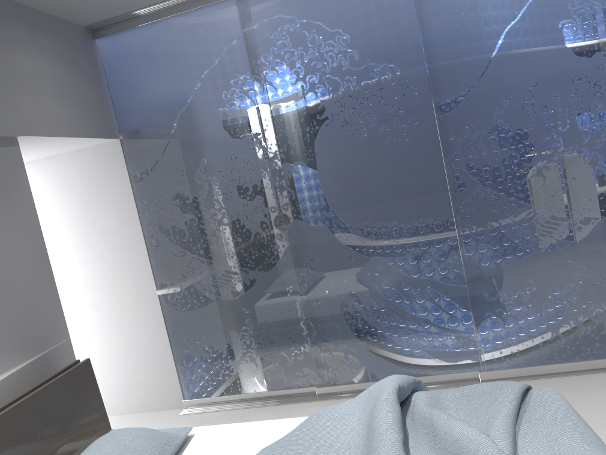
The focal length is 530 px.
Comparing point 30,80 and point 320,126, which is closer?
point 30,80

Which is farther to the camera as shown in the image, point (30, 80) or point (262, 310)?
point (262, 310)

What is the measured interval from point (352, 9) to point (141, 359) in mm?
2827

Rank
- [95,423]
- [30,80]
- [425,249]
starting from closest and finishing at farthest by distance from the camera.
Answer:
1. [95,423]
2. [30,80]
3. [425,249]

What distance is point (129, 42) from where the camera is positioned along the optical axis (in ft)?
11.7

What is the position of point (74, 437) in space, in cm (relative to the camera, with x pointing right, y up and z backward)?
(-106, -98, -248)

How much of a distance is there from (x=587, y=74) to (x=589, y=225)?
2.79ft

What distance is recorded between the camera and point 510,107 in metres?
3.05

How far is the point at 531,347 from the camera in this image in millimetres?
3223

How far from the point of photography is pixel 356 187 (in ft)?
11.0

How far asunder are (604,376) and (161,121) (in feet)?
10.4

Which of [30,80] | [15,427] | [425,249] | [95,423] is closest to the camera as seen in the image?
[15,427]

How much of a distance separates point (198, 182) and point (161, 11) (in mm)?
1138

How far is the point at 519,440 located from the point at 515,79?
2.02 m

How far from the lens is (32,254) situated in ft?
8.99

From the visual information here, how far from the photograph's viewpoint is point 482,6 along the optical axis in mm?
3000

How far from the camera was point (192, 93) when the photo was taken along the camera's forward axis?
352 cm

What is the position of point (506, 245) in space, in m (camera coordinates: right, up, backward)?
(1.21, -0.11, -3.17)

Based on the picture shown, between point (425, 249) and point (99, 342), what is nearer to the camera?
point (425, 249)

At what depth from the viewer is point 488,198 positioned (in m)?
3.15

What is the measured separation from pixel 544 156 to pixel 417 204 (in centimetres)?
77

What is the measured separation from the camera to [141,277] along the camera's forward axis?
3835mm

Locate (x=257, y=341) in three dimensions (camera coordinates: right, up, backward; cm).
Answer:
(-31, -79, -368)
